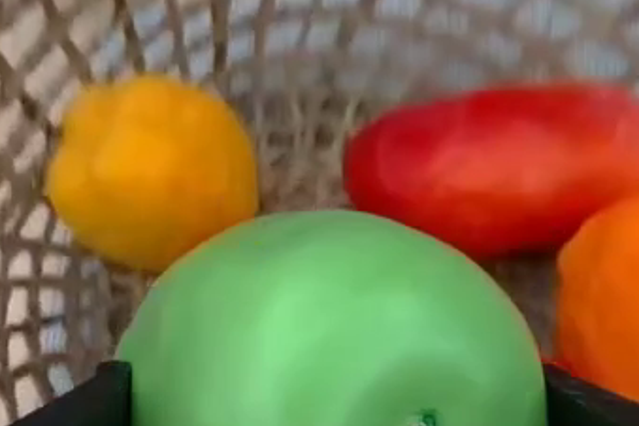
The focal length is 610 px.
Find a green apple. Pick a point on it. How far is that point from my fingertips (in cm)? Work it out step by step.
Where the fingertips would meet: pixel (339, 387), depth: about 10.9 cm
Green apple: pixel (328, 347), depth: about 8.3 cm
Forward = object depth - fingertip depth = 8.3 - 10.9 = -2.6 cm
Right of the fingertips: about -0.4 cm
Down from the fingertips: about -1.0 cm
Straight-line distance = sqrt(forward^2 + right^2 + down^2) = sqrt((-2.6)^2 + (-0.4)^2 + (-1.0)^2) = 2.8 cm
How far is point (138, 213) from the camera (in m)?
0.22
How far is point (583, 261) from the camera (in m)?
0.17
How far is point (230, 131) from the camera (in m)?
0.23
